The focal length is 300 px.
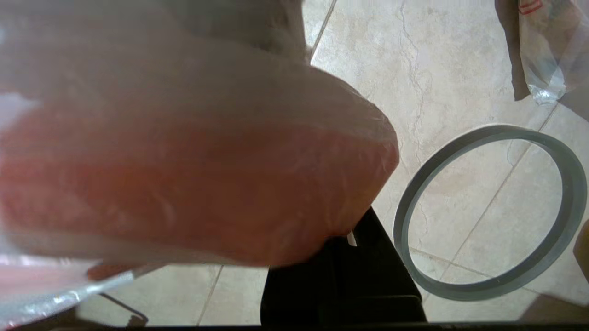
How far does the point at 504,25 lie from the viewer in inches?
12.47

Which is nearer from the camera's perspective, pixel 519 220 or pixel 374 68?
pixel 374 68

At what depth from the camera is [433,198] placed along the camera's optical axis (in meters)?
0.383

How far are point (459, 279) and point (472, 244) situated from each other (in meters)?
0.061

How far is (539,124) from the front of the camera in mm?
358

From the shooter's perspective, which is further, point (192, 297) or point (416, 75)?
point (192, 297)

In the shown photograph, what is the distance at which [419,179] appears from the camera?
370 millimetres

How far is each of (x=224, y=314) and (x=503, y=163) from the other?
42.1cm

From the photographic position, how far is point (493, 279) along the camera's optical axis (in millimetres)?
443

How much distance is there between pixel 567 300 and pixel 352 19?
56.1 centimetres

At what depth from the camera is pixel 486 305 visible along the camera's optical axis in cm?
46.9

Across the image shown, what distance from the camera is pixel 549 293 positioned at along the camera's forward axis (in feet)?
1.548

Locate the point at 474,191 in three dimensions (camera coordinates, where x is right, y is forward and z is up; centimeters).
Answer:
(23.2, 38.4, -3.1)

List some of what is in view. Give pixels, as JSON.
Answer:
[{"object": "pink hem", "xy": [193, 175]}, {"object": "grey hoop", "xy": [487, 211]}]

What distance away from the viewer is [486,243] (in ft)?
1.369

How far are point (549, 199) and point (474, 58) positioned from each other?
0.229 m

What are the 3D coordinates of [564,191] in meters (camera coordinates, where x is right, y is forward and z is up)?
(0.359, 0.393, -0.033)

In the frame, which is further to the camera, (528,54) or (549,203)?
(549,203)
